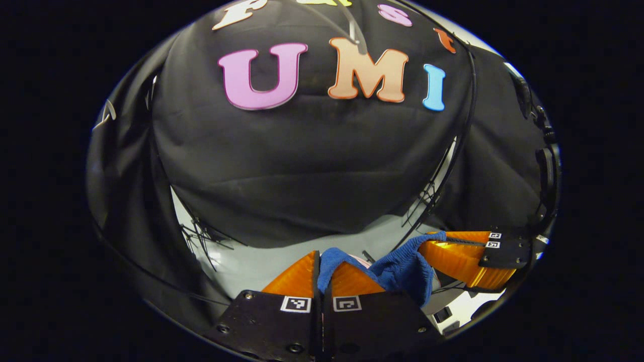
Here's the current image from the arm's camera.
- camera depth of the spot at pixel (418, 159): 678 mm.
- the spot at pixel (395, 130) range from camera: 571 mm.
- the spot at pixel (219, 206)–the spot at pixel (278, 144) distance: 452 mm.
- deeper object, the spot at pixel (296, 101) vs the spot at pixel (278, 144): The spot at pixel (278, 144).
- depth to the spot at pixel (219, 206): 648 mm.
